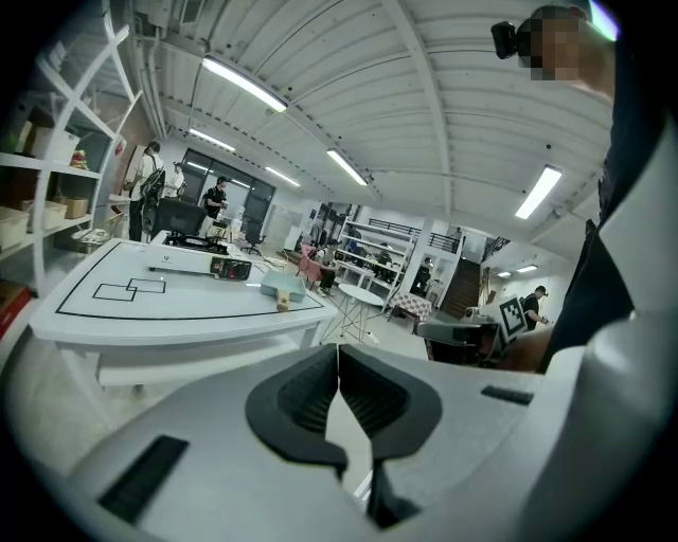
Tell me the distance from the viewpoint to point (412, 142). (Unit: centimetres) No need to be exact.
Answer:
192 cm
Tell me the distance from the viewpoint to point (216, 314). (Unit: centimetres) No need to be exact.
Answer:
30 cm
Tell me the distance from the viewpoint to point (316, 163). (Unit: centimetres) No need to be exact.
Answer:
364 cm
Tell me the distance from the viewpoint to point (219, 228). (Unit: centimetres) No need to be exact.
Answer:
236 cm
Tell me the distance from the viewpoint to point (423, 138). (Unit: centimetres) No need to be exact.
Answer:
174 cm
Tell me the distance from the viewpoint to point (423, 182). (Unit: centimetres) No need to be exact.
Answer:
282 cm
